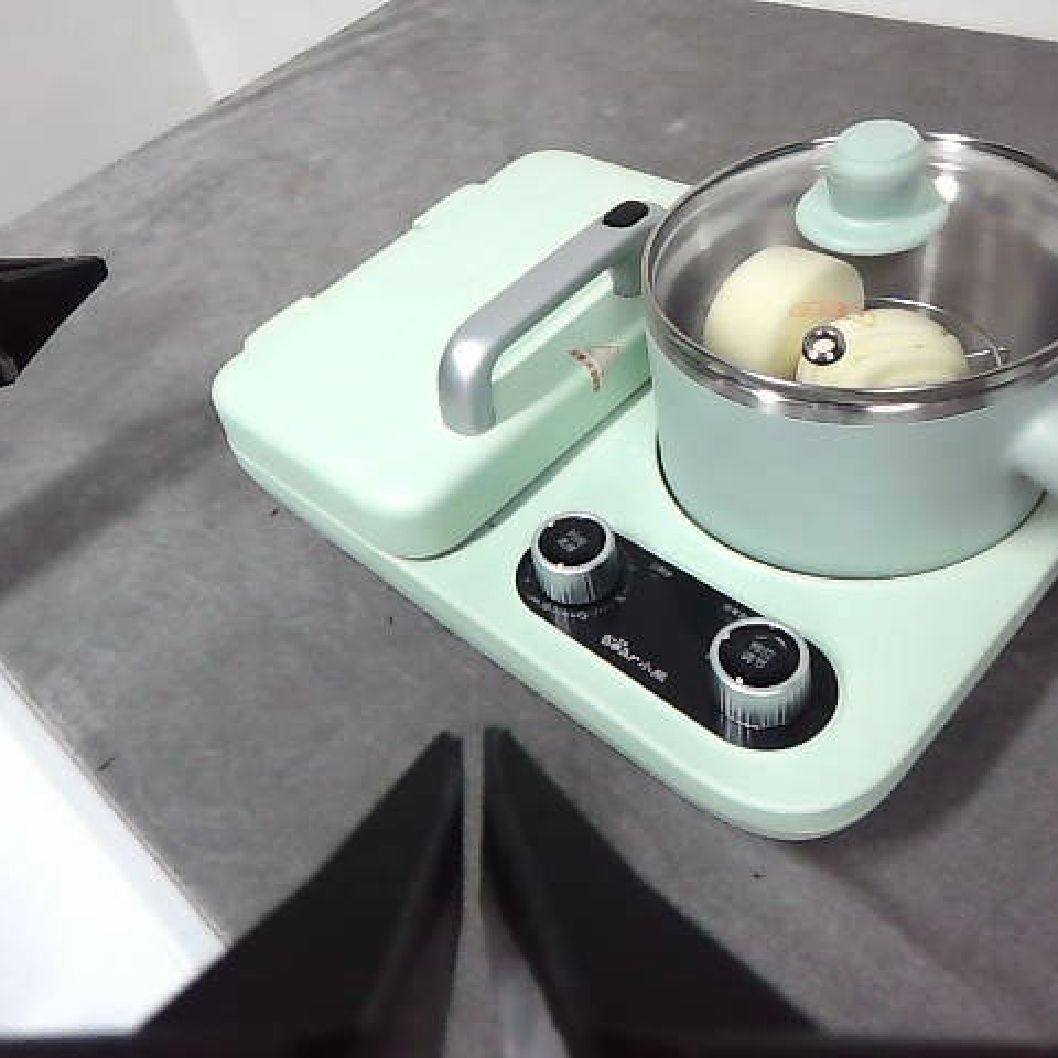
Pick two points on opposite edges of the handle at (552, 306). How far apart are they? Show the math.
Real size ≈ 13.1 cm
Edge pixels: (441, 406), (660, 210)
Size in the image = sqrt((660 - 441)^2 + (406 - 210)^2) = 294 px
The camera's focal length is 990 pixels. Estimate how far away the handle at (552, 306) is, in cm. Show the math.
Depth = focal length * real size / size in the image = 990 * 13.1 / 294 = 44.1 cm
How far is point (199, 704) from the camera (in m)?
0.464
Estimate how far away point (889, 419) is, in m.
0.314
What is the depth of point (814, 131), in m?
0.689
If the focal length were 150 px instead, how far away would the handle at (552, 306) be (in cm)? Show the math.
Depth = focal length * real size / size in the image = 150 * 13.1 / 294 = 6.7 cm
